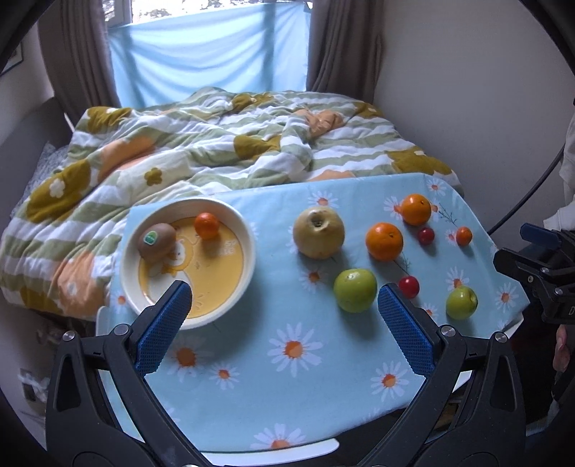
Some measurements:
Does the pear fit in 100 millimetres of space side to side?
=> Yes
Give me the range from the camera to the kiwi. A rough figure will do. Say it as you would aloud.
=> Two hundred sixty-six millimetres
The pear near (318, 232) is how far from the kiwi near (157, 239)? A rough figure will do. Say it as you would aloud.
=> Two hundred sixteen millimetres
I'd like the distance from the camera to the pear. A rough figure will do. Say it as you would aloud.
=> Two hundred seventy-one millimetres
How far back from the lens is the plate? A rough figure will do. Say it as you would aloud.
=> Two hundred eighty-one millimetres
